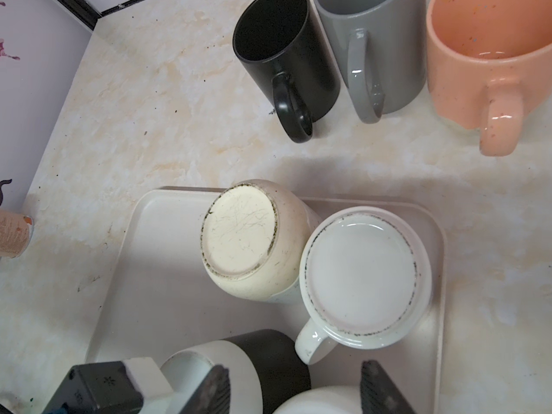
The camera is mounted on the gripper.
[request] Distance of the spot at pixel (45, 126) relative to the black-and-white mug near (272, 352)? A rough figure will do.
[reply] 73 cm
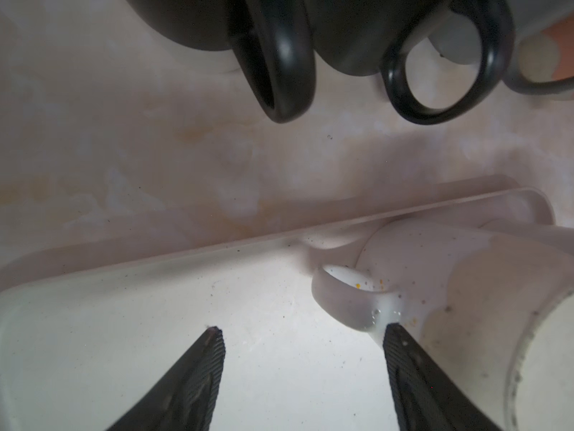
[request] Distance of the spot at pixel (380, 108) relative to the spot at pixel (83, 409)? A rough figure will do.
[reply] 24 cm
